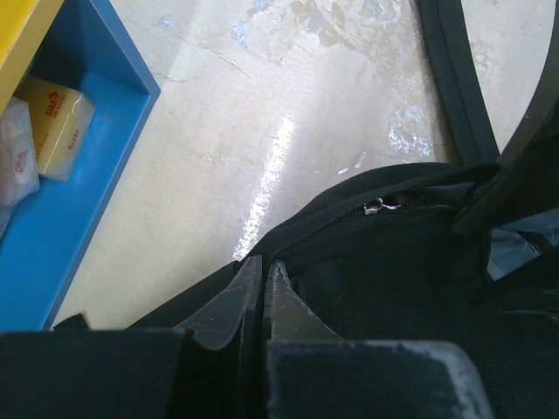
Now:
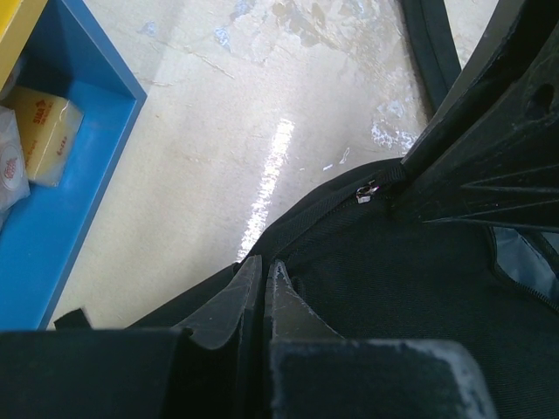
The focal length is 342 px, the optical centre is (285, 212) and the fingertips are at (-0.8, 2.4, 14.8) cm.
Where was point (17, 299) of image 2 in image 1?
[22, 297]
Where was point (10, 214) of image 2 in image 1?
[18, 208]
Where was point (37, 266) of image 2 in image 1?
[43, 263]
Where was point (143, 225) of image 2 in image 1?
[153, 224]
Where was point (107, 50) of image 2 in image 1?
[124, 42]
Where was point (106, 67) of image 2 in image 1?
[123, 60]
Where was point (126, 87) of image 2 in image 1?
[140, 81]
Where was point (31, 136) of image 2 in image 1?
[42, 129]
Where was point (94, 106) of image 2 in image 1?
[107, 99]
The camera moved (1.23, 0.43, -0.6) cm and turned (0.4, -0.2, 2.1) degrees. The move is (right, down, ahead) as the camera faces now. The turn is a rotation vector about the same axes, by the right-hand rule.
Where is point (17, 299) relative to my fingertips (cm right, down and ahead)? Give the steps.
Same point in image 1: (22, 297)
Lens distortion: small
Without the rotation = (22, 297) rotated by (-0.4, 0.2, -2.1) degrees = (27, 309)
Disparity in x = 27 − 17 = 10 px
Pixels from centre = 27 − 285 = -258 px
Depth = (focal length × move right − pixels from centre × move ahead) ÷ disparity = (342 × 1.23 − (-258) × (-0.6)) ÷ 10 = (420.66 − 154.8) ÷ 10 = 265.86 ÷ 10 = 26.6 cm
Right of the camera ≈ -21.1 cm
Down from the camera ≈ 6.9 cm
Offset = (right, down, depth) − fingertips = (-21.1, 6.9, 26.6) − (-0.8, 2.4, 14.8) = (-20.3, 4.5, 11.8) cm
Between the fingers? no
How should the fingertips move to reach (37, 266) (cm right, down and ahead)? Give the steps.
Same point in image 1: (43, 263)
Lens distortion: small
Without the rotation = (43, 263) rotated by (-0.4, 0.2, -2.1) degrees = (47, 274)
Disparity in x = 47 − 37 = 10 px
Pixels from centre = 47 − 285 = -238 px
Depth = (focal length × move right − pixels from centre × move ahead) ÷ disparity = (342 × 1.23 − (-238) × (-0.6)) ÷ 10 = (420.66 − 142.8) ÷ 10 = 277.86 ÷ 10 = 27.8 cm
Right of the camera ≈ -20.5 cm
Down from the camera ≈ 4.5 cm
Offset = (right, down, depth) − fingertips = (-20.5, 4.5, 27.8) − (-0.8, 2.4, 14.8) = (-19.7, 2.1, 13.0) cm
Between the fingers? no
